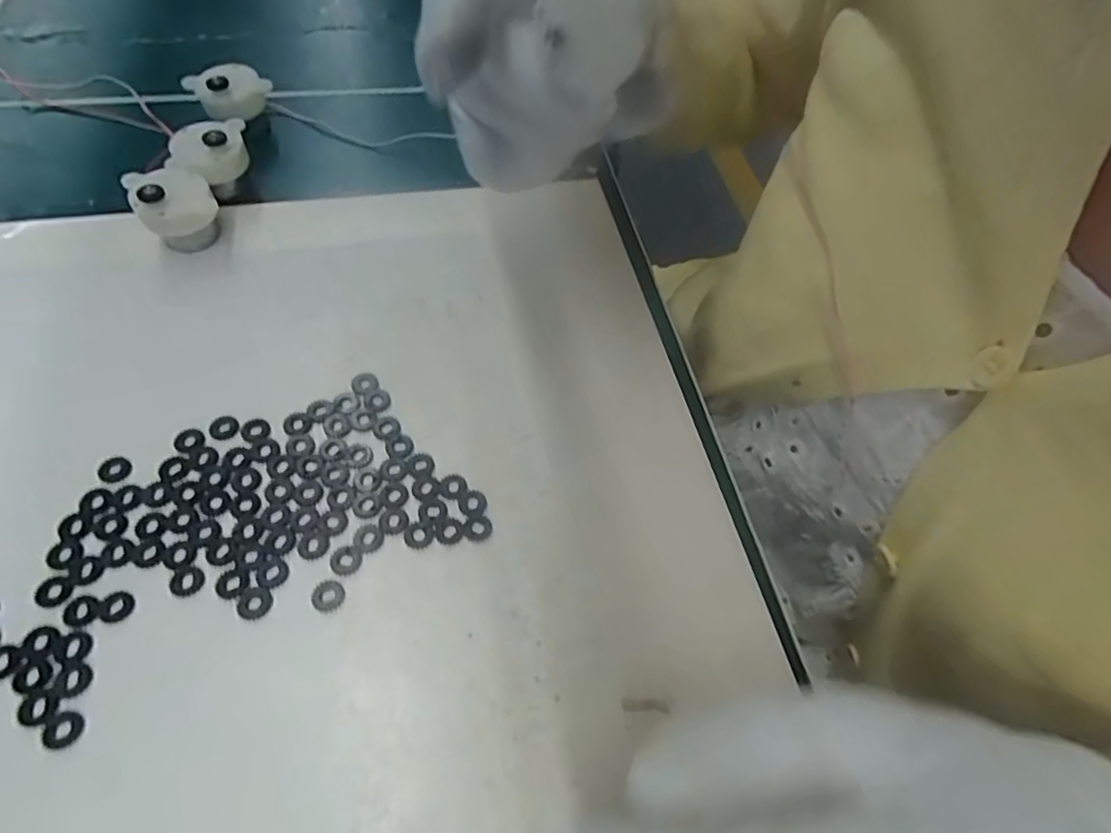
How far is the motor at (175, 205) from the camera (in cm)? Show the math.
Endpoints: (130, 206), (218, 206)
Actual size: about 4.1 cm
Size in the image = 218 - 130 = 88 px
Focal length: about 600 px
Distance = focal length * actual size / size in the image = 600 * 4.1 / 88 = 28.0 cm
